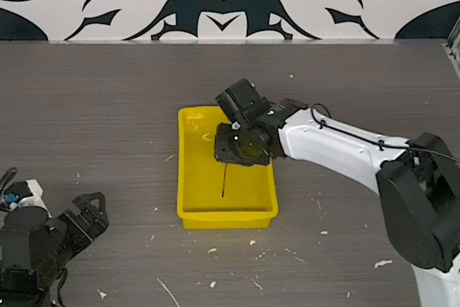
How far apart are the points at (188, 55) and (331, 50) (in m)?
0.362
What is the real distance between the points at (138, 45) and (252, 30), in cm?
29.4
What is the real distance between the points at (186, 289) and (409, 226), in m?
0.456
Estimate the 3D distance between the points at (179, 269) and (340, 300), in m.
0.282
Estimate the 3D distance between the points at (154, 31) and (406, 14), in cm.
62.7
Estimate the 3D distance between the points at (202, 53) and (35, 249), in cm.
72.2
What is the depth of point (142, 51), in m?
1.262
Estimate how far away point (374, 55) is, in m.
1.259
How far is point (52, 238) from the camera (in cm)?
73.4
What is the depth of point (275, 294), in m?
0.856
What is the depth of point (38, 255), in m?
0.656
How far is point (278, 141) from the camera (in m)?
0.705
